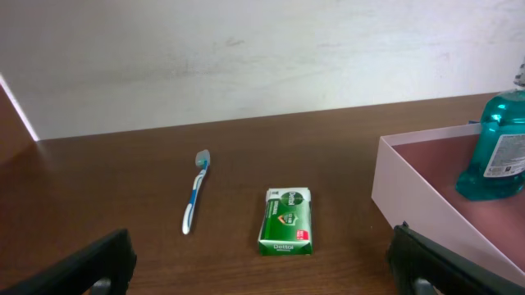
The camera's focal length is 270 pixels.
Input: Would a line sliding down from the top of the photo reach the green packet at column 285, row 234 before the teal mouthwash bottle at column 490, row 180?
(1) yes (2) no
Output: (2)
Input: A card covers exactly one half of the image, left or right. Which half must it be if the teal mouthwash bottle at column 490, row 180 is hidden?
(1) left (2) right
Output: (2)
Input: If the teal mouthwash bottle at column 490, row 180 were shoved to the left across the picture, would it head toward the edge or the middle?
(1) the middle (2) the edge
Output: (1)
